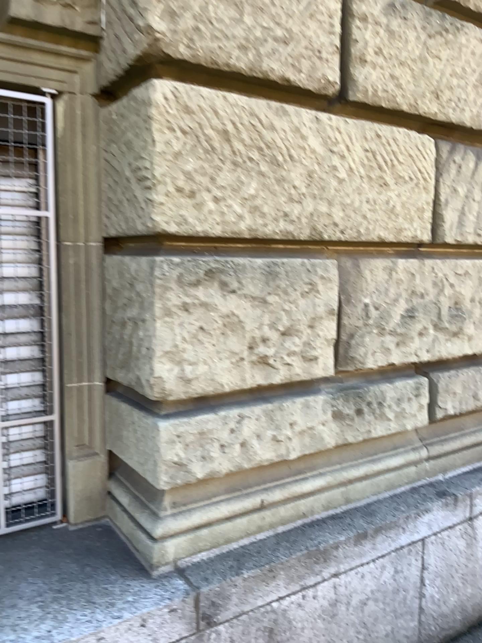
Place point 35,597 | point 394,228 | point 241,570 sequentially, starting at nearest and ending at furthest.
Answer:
1. point 35,597
2. point 241,570
3. point 394,228

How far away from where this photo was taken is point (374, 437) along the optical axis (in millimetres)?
2271

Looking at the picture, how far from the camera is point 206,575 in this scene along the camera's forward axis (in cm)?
165

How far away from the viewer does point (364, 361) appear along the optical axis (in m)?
2.15

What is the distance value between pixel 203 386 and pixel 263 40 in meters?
1.14

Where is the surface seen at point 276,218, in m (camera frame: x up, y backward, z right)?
(0.33, -1.83, 0.12)

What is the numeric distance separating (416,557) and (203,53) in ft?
6.96

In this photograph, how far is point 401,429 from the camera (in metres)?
2.37

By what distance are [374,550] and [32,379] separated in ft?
4.83

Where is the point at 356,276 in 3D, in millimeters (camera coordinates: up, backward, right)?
(151, -2104, 460)

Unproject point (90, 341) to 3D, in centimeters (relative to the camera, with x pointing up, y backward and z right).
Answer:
(-10, -191, -54)

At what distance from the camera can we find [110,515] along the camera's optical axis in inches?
73.9

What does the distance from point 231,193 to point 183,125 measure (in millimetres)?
257

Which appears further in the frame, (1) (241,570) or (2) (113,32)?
(1) (241,570)

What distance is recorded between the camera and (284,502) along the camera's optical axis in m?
1.98

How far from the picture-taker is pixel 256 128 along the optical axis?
1737 millimetres

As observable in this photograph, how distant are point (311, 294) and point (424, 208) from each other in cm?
75

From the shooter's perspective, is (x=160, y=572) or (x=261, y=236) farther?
(x=261, y=236)

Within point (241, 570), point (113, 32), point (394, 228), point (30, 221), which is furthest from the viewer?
point (394, 228)

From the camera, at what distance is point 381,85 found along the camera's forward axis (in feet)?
6.76

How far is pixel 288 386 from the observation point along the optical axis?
6.38 feet

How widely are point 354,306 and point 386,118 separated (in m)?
0.78

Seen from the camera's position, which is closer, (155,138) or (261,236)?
(155,138)
